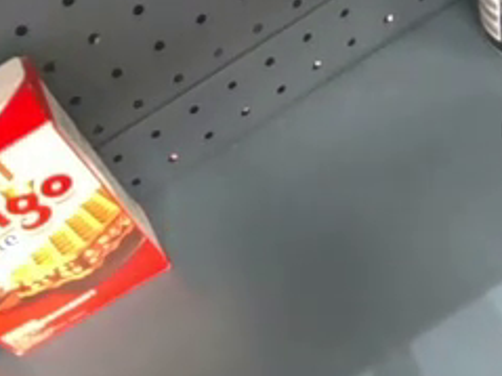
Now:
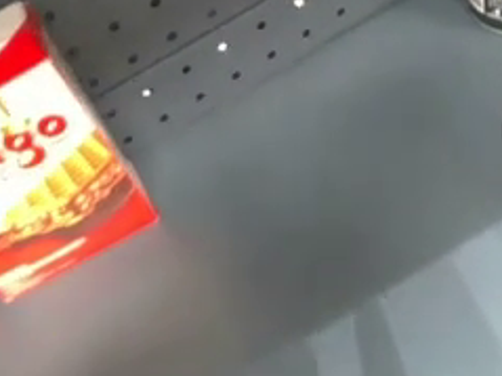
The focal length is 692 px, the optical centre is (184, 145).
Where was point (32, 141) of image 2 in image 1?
[36, 202]
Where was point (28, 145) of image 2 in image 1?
[32, 207]
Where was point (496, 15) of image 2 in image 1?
out of view
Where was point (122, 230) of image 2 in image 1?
[133, 279]
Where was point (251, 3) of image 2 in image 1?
[258, 40]
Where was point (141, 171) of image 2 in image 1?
[151, 215]
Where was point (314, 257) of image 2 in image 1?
[332, 306]
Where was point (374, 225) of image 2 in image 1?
[395, 271]
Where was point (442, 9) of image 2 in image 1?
[457, 35]
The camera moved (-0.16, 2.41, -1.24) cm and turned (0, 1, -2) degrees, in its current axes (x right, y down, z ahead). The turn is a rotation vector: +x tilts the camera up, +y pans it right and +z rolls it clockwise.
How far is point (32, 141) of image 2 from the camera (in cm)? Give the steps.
Match in image 1: (36, 202)
Lens distortion: small
Without the rotation = (36, 202) rotated by (0, -1, 2) degrees = (21, 197)
Parallax in y = 197 − 141 = 56 px
Pixels from centre = 197 − 145 = 52 px
Depth = (focal length × move down − pixels from centre × move ahead) / parallax = (692 × 2.41 − 52 × (-1.24)) / 56 = (1667.72 − (-64.48)) / 56 = 1732.2 / 56 = 30.9 cm
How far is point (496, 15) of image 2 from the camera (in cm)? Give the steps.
Match in image 1: out of view, so can't triangulate
Estimated depth ≈ 38.7 cm
